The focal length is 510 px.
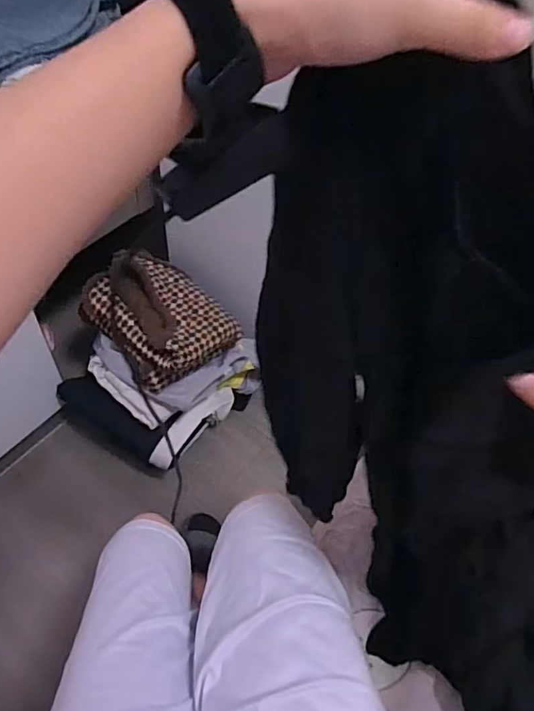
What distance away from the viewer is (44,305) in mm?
1283

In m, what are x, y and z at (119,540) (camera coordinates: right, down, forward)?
(-0.200, 0.249, 0.665)

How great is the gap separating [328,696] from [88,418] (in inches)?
36.09

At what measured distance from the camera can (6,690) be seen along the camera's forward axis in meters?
0.95

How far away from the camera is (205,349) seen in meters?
1.05

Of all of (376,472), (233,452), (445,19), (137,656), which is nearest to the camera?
(445,19)

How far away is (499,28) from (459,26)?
0.02 metres

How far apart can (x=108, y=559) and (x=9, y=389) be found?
23.38 inches

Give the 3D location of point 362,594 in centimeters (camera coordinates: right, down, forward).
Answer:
(11.2, 29.3, 63.2)

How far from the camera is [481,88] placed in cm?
26.2

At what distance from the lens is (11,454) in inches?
45.49

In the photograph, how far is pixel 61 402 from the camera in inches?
47.98

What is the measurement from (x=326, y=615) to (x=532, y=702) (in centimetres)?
23.2

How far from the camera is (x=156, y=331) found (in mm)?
1020

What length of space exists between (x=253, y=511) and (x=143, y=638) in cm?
18.3

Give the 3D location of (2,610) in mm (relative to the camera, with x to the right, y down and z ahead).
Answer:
(-552, 531, 1004)

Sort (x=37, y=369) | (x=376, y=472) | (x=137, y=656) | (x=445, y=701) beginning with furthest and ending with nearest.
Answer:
1. (x=37, y=369)
2. (x=445, y=701)
3. (x=137, y=656)
4. (x=376, y=472)

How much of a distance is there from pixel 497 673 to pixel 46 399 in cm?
101.4

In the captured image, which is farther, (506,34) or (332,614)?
(332,614)

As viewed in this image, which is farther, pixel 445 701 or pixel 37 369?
pixel 37 369

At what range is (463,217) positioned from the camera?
0.974ft

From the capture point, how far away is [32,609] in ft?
3.38

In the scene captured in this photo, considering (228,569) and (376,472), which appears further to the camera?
(228,569)
